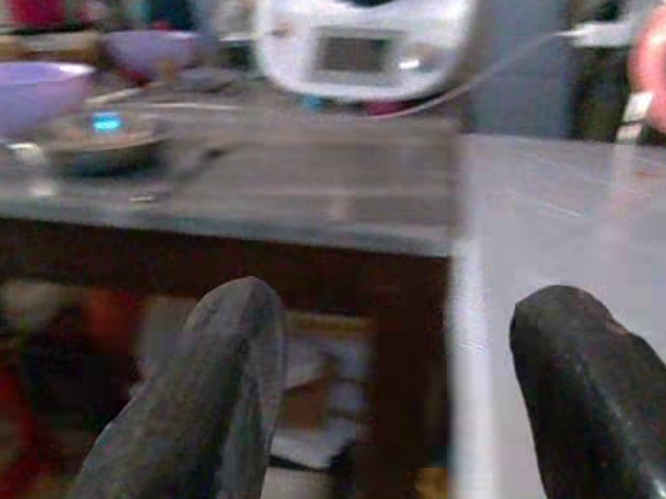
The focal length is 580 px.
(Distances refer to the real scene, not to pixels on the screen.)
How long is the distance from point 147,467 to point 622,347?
0.06 meters

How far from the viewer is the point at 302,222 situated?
41.7 cm

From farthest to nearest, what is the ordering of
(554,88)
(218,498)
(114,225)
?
1. (554,88)
2. (114,225)
3. (218,498)

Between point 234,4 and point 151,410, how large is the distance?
99.6 centimetres

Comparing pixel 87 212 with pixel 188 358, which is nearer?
pixel 188 358

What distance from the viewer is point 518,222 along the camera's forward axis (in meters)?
0.42

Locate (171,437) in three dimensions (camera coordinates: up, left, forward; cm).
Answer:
(-2.0, 1.7, 6.1)

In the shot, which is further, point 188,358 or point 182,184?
point 182,184

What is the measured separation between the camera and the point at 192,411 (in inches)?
2.51

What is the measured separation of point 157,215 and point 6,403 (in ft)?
2.44

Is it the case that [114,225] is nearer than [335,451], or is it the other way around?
[114,225]

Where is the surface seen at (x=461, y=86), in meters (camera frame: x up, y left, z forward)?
(0.235, -0.186, 0.836)

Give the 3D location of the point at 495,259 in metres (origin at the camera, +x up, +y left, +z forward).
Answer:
(-0.006, -0.103, 0.361)

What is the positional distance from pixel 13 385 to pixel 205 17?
68.9 centimetres

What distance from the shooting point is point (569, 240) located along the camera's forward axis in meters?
0.39

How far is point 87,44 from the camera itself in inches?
34.53

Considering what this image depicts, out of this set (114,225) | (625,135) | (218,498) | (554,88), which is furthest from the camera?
(554,88)

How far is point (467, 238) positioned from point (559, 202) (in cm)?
12.1

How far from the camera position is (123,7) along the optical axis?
991 mm

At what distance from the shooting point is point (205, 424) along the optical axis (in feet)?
0.20

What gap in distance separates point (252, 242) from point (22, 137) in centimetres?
28.6

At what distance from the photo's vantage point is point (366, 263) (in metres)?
0.40

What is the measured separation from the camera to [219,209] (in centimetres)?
43.9
